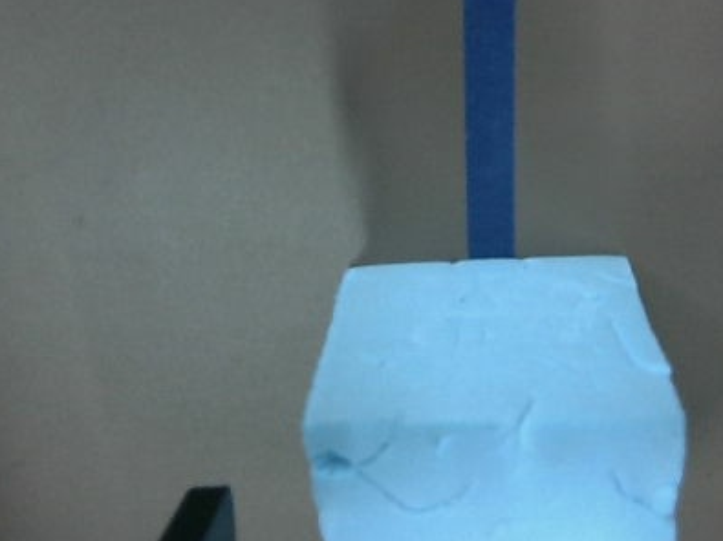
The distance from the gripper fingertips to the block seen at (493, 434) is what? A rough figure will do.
Around 4 centimetres.
